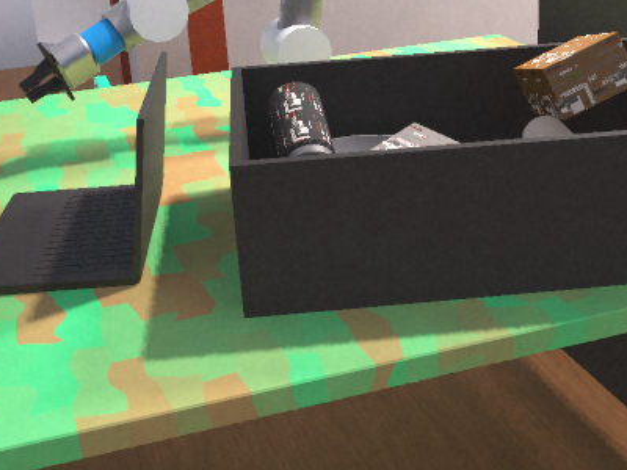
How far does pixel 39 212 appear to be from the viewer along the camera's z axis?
1.36 meters

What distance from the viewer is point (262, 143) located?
1407 millimetres

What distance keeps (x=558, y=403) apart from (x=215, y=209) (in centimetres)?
113.1

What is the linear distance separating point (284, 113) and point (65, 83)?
1.464ft

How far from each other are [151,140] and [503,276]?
17.22 inches

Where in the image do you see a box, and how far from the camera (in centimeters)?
[576, 75], 117.1 centimeters

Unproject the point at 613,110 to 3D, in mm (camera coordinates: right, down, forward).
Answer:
(420, -174, 1423)

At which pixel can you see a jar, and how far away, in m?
(298, 121), 1.198 m

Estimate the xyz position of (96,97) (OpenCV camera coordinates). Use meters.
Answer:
(-0.407, -0.257, 1.920)

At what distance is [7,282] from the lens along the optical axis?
1.17 meters

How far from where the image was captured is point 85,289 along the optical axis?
3.828 feet

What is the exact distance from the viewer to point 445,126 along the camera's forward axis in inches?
55.73

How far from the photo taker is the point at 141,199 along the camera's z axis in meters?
1.13

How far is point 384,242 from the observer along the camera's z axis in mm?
1054

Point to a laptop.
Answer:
(79, 224)

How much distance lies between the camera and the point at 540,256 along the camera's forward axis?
107.2 centimetres

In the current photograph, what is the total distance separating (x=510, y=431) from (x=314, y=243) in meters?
1.21
